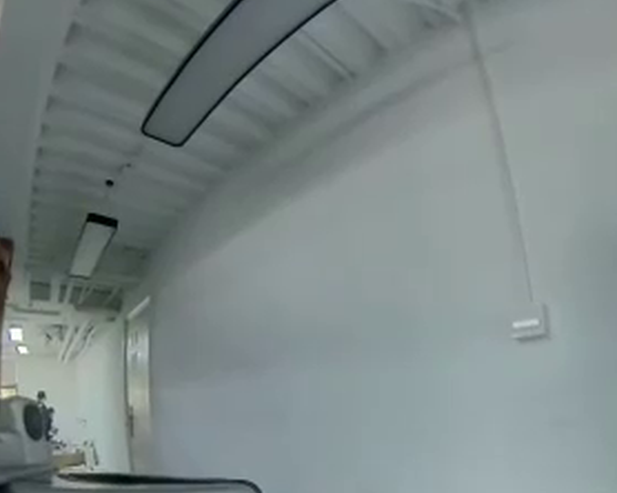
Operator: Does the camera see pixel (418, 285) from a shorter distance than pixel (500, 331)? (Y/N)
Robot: N
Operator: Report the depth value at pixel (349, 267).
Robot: About 126.3 centimeters
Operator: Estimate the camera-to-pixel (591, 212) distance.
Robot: About 66.2 centimeters
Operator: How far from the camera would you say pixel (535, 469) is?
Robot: About 56.4 centimeters
